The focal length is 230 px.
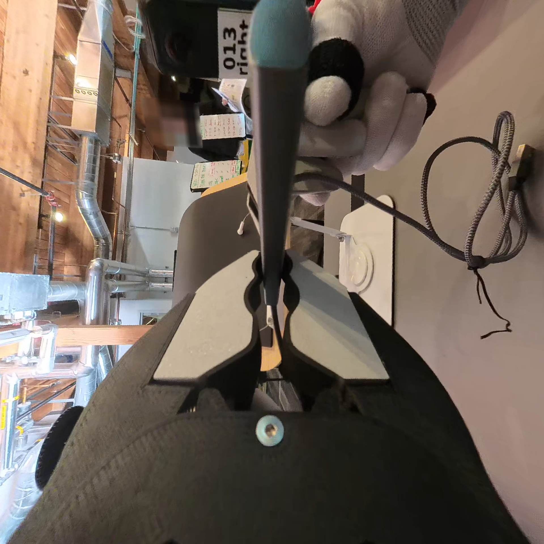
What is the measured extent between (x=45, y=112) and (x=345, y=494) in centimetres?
399.8

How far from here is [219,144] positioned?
5.255ft

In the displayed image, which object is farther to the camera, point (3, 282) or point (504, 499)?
point (3, 282)

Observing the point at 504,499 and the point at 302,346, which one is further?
the point at 504,499

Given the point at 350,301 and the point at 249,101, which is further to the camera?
the point at 249,101

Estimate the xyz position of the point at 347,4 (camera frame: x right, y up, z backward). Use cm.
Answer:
(3.9, 14.0, -11.9)

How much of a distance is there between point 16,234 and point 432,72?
3.543 metres

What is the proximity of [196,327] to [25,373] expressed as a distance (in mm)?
3090

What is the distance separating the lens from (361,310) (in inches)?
3.32

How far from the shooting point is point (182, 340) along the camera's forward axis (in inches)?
2.89

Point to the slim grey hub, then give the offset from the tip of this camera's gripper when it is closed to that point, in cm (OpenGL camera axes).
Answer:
[273, 176], offset (0.0, 1.4, 8.4)

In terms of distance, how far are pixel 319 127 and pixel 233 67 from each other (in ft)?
0.380

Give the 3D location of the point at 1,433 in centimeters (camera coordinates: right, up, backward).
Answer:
(-238.6, -142.2, -201.1)

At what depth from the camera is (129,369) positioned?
6.5cm

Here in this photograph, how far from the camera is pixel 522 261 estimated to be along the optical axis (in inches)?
7.46

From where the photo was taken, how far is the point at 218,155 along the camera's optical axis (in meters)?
1.811

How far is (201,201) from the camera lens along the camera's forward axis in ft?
1.612

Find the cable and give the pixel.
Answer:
(441, 235)

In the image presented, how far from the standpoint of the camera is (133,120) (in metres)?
4.206
